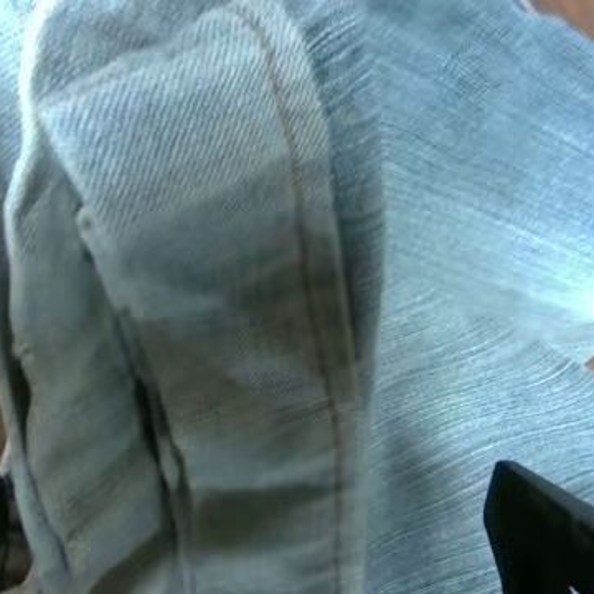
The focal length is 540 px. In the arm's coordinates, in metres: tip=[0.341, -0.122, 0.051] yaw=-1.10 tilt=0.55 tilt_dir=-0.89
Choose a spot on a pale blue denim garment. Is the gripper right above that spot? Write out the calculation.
Pale blue denim garment: at (144, 373)
Going straight down, the gripper lands at: (160, 390)
Error right in the image: about -0.002 m
Error up in the image: about 0.004 m
Image right, in the arm's axes = (cos(yaw), sin(yaw)) = (cos(-1.10), sin(-1.10)) = (0.454, -0.891)
Image up, in the arm's axes = (-sin(yaw), cos(yaw)) = (0.891, 0.454)
Move = error right * image right + error up * image up = -0.002 * (0.454, -0.891) + 0.004 * (0.891, 0.454) = (0.003, 0.004) m
Target = tip + move = (0.341, -0.122) + (0.003, 0.004) = (0.344, -0.118) m
Length of the move = sqrt(0.003^2 + 0.004^2) = 0.005 m
Lined up (within 0.02 m)? 0.005 < 0.02, so yes
